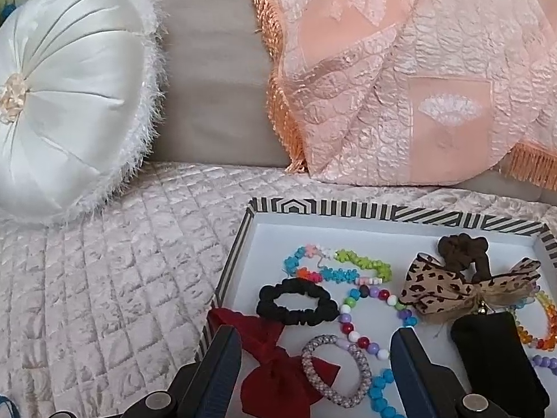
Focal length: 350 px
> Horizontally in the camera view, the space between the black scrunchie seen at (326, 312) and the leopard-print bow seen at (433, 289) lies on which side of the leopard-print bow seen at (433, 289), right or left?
left
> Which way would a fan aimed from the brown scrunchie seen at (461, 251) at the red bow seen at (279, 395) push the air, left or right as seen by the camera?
left
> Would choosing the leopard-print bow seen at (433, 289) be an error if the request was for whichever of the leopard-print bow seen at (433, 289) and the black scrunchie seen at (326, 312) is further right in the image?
no
